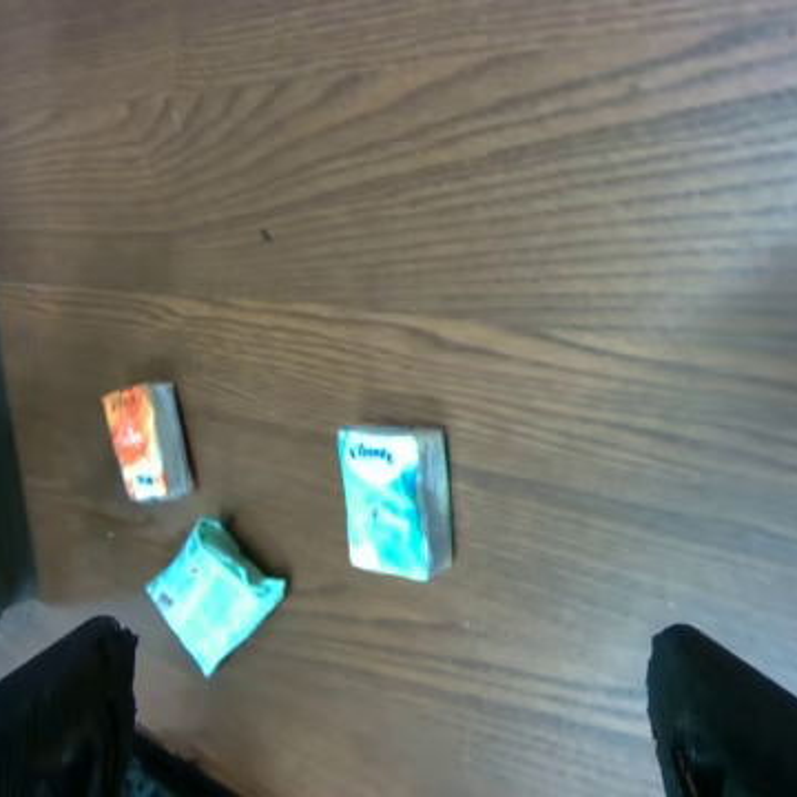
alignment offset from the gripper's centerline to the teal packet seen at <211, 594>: Left 5 inches, then down 9 inches
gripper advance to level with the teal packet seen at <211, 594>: 12 inches
